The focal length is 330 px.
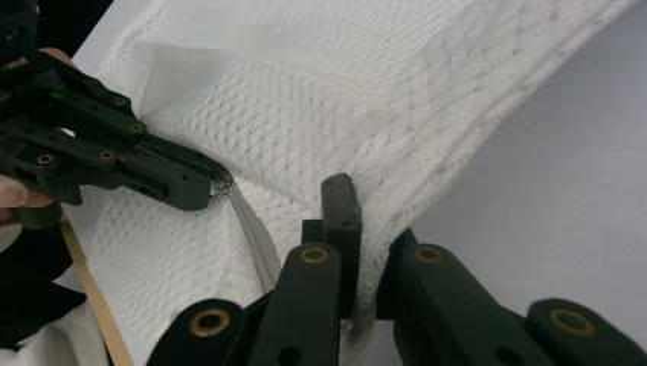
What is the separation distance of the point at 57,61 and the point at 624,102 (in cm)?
25.1

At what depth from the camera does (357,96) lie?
154mm

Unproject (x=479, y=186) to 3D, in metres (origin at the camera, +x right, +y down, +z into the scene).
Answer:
(0.058, 0.002, 0.122)

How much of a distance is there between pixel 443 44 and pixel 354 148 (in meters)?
0.054

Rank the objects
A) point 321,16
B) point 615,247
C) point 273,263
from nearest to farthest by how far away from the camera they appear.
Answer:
point 615,247 < point 273,263 < point 321,16

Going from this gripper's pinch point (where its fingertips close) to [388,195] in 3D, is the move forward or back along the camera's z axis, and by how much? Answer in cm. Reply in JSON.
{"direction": "back", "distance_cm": 2.4}

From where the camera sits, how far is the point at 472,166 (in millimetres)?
126

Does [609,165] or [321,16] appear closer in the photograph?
[609,165]

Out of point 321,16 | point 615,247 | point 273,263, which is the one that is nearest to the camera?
point 615,247

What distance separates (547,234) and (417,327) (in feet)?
0.222

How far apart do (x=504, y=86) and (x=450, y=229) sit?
0.056 meters

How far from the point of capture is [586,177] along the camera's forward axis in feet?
0.349

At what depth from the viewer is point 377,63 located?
0.168 metres

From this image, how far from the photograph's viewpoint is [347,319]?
84mm

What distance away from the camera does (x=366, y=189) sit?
0.335 feet

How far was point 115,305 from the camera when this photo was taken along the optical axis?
19.5 centimetres

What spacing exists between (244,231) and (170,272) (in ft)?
0.177

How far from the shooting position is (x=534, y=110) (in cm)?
12.1

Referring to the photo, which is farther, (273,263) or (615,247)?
(273,263)

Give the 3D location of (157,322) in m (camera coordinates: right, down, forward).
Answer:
(-0.087, 0.074, 0.173)

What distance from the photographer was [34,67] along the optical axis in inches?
6.41

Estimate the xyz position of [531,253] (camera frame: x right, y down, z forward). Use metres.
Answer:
(0.068, 0.023, 0.107)

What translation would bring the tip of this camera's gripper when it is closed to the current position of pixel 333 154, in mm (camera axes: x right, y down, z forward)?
(-4, -19, 37)

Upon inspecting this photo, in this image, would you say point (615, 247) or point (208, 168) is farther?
point (208, 168)

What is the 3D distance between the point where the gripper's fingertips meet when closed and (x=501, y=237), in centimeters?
5.3

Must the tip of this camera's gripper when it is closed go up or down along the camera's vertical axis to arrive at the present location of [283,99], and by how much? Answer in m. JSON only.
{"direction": "up", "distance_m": 0.049}

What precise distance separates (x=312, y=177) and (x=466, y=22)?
8.8 centimetres
